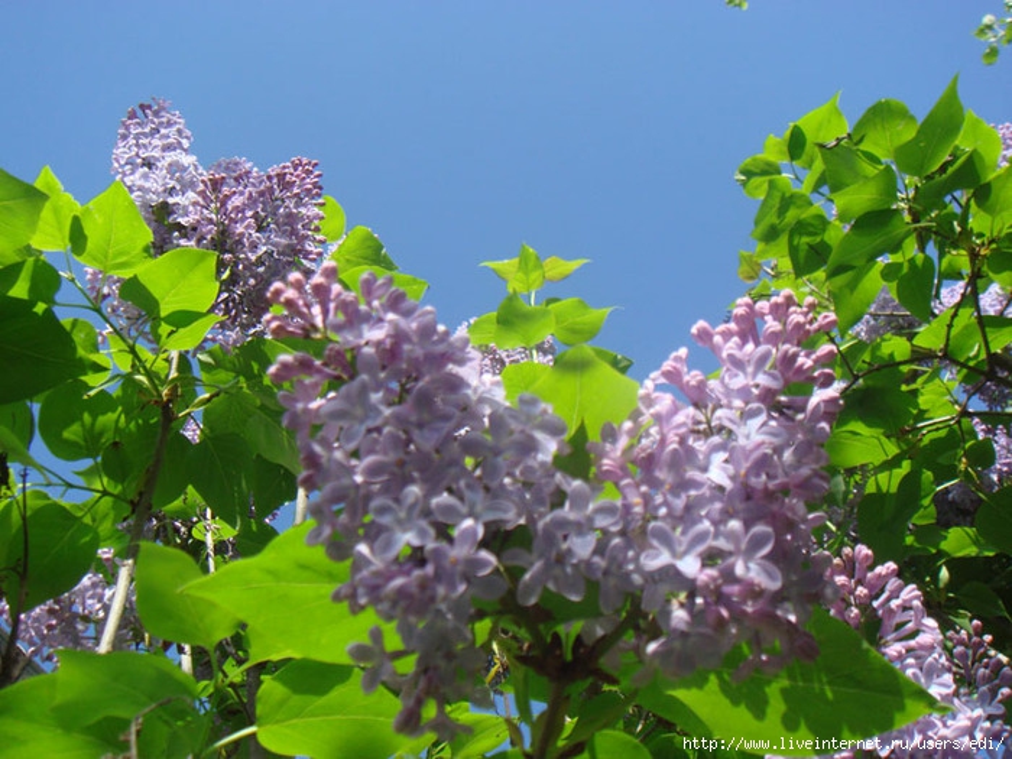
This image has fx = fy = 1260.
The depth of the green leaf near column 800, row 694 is 33.0 centimeters.
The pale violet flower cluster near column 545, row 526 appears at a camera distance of 29.3 centimeters.
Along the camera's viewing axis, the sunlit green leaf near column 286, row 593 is 32.7 centimeters out.
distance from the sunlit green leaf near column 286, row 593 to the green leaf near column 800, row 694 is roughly 13.6 centimeters
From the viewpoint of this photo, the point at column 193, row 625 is 37.6 centimeters away.
